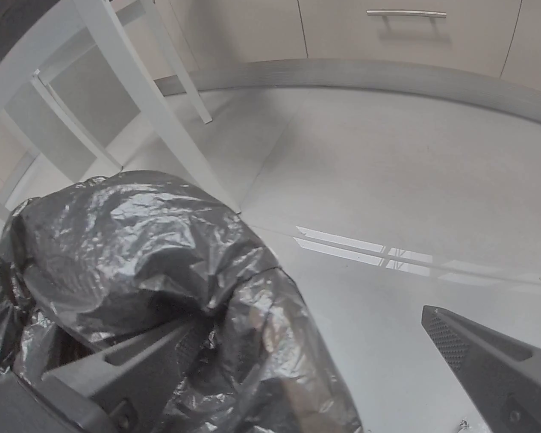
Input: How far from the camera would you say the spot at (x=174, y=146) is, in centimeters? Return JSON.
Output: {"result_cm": 28.2}
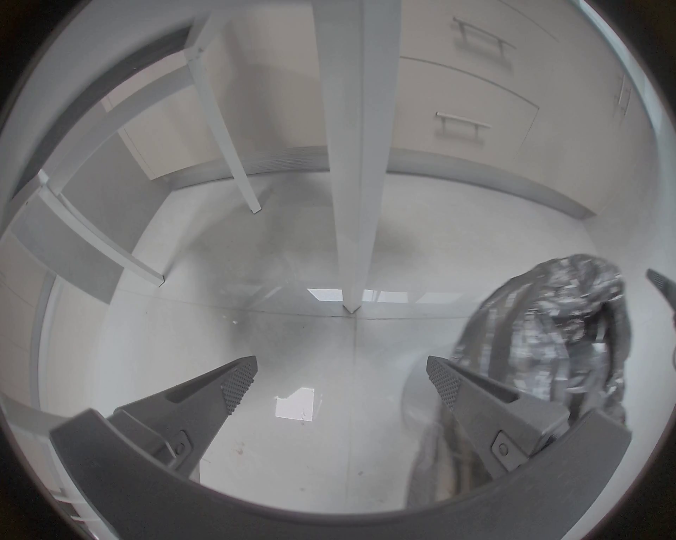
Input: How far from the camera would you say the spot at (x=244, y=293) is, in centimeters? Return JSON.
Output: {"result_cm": 35.2}
